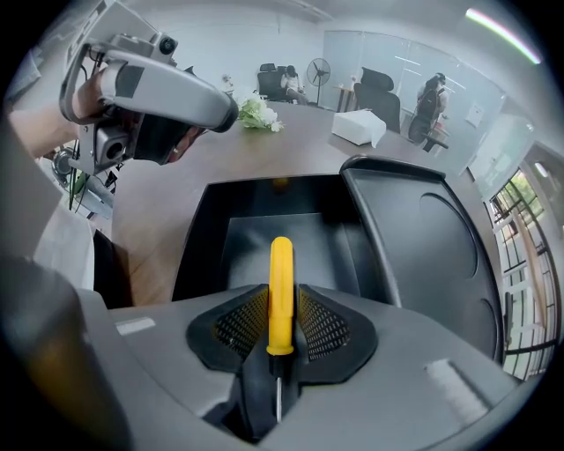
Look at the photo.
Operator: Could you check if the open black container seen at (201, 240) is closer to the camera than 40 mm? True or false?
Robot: False.
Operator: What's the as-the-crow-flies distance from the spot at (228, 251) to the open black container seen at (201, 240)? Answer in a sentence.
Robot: I get 39 mm.
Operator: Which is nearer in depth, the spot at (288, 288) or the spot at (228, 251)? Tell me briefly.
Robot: the spot at (288, 288)
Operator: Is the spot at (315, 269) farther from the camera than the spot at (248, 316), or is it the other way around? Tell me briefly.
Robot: Looks like the spot at (315, 269).
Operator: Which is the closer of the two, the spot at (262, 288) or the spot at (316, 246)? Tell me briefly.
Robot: The spot at (262, 288), it seems.
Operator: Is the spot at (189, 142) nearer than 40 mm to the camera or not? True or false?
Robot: False.
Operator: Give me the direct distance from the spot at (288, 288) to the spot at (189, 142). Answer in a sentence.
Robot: My estimate is 162 mm.
